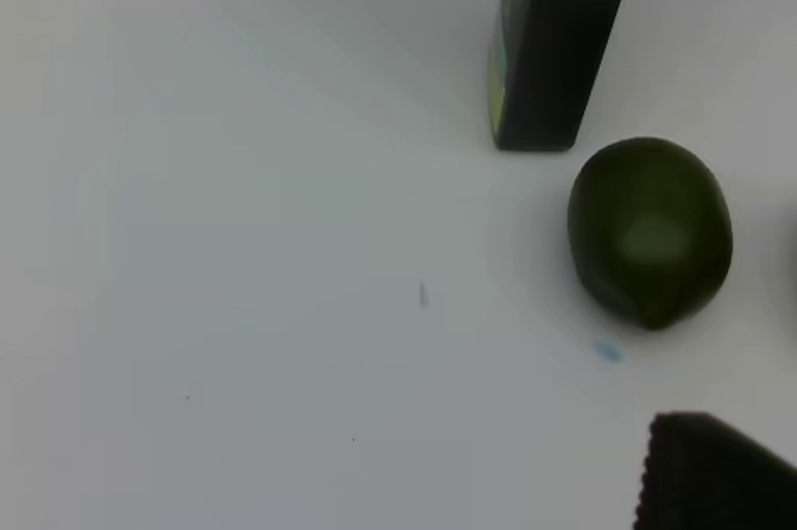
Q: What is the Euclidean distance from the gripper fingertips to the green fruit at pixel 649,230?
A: 279 millimetres away.
